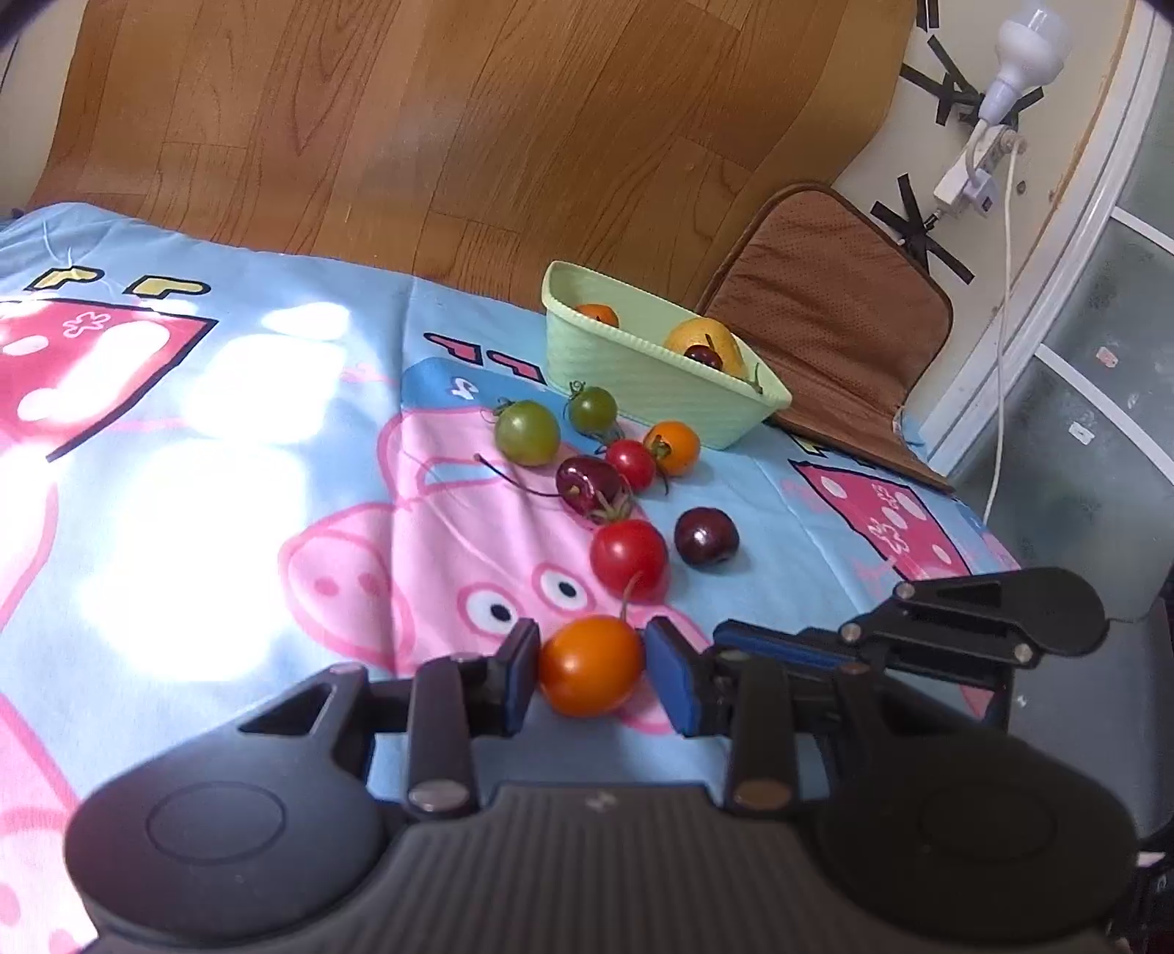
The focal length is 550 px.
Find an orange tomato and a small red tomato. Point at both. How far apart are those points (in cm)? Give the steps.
Orange tomato: at (591, 665), depth ≈ 13.8 cm
Small red tomato: at (632, 464), depth ≈ 25.8 cm
Offset across the image ≈ 6.3 cm
Depth offset = 25.8 - 13.8 = 12.0 cm
Distance = √(offset across the image² + depth offset²) = √(6.3² + 12.0²) = 13.6 cm
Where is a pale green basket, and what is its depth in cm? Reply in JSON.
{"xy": [646, 382], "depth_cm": 31.5}
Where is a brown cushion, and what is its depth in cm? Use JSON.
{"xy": [837, 316], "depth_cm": 56.0}
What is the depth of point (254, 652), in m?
0.123
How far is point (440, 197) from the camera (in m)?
0.400
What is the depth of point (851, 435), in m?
0.544
